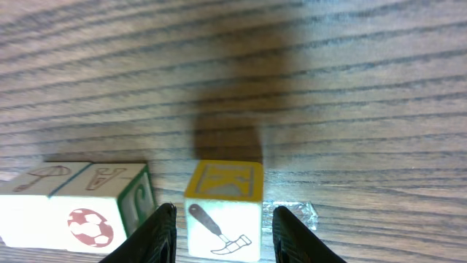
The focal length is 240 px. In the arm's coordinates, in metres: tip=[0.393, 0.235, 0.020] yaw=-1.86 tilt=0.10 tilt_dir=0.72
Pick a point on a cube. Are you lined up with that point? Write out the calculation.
Cube: at (224, 189)
Spot straight below the gripper: (230, 217)
Error right in the image ≈ -0.002 m
Error up in the image ≈ 0.012 m
Image right, in the arm's axes = (cos(yaw), sin(yaw)) = (cos(-1.86), sin(-1.86)) = (-0.285, -0.958)
Image up, in the arm's axes = (-sin(yaw), cos(yaw)) = (0.958, -0.285)
Move = error right × image right + error up × image up = -0.002 × (-0.285, -0.958) + 0.012 × (0.958, -0.285) = (0.012, -0.002) m
Target = tip + move = (0.393, 0.235) + (0.012, -0.002) = (0.405, 0.233) m
Distance to move = √(0.012² + (-0.002)²) = 0.012 m
Lined up (within 0.02 m)? 0.012 < 0.02, so yes
